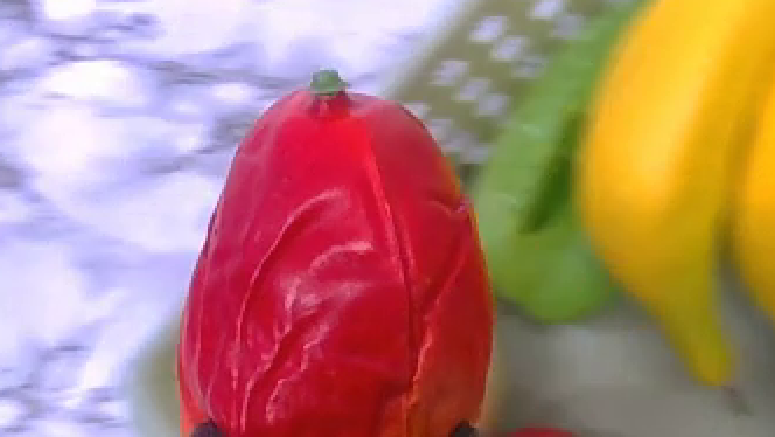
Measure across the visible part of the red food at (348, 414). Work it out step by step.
True size ≈ 4.1 cm
Edge pixels: (181, 387), (451, 432)
Size in pixels = √((451 - 181)² + (432 - 387)²) = 274 px
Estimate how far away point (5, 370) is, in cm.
40.4
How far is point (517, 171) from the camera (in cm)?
25.6
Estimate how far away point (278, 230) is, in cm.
12.5
